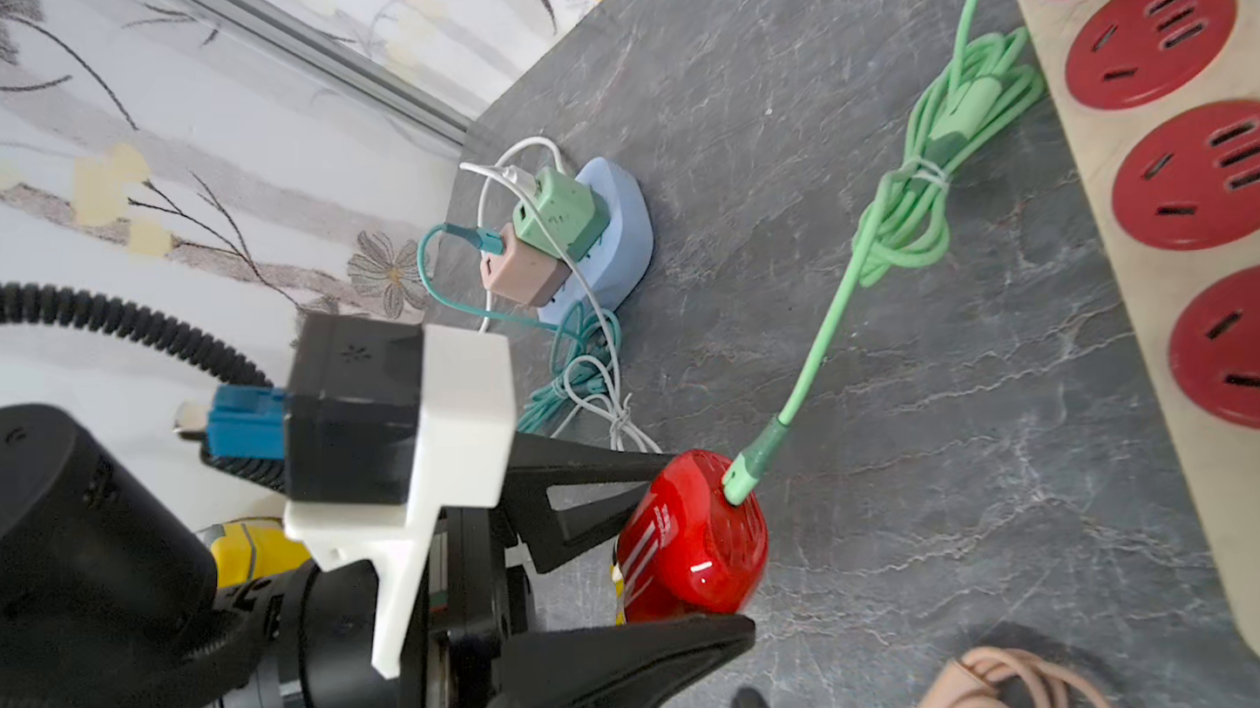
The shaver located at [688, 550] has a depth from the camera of 17.0 cm.
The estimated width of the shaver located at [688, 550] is 4.8 cm.
